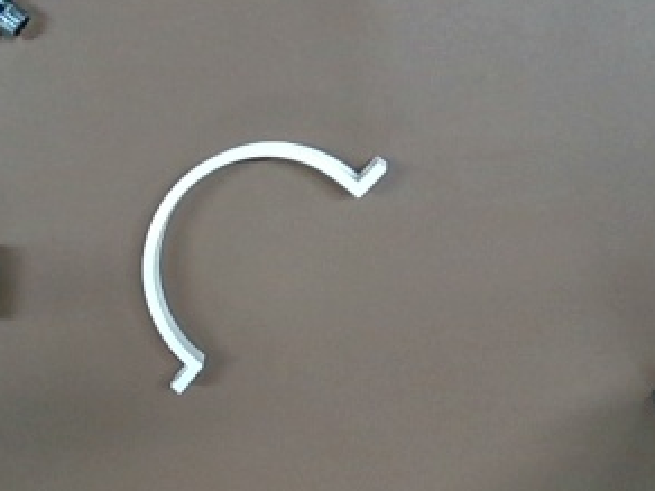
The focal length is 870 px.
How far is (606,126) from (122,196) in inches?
12.32

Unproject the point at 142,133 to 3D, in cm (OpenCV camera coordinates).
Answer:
(-11.9, -7.2, 54.9)

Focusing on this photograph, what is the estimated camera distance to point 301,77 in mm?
547

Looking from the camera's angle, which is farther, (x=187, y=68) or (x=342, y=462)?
(x=342, y=462)

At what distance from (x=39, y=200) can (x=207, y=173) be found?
4.41 inches

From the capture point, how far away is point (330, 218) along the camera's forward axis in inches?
22.20

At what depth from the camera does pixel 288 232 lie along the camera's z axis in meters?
0.564

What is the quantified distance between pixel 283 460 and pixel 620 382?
23.1 cm

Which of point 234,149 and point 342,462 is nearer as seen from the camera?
point 234,149

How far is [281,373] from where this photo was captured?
0.581 m

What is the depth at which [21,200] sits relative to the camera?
55.3 cm

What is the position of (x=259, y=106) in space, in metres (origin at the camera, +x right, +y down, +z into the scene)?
(-0.044, -0.088, 0.549)

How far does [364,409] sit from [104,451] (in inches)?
7.04

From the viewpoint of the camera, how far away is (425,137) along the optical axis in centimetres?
55.8

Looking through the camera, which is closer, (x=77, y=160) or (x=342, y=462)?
(x=77, y=160)

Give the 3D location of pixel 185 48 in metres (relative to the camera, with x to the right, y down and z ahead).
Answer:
(-0.090, -0.124, 0.541)

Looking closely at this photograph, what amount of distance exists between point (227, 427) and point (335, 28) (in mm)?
272

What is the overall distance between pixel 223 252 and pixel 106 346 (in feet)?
0.332

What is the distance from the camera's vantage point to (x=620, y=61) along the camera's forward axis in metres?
0.555

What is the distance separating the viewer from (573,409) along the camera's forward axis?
59.4 centimetres

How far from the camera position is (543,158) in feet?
1.848
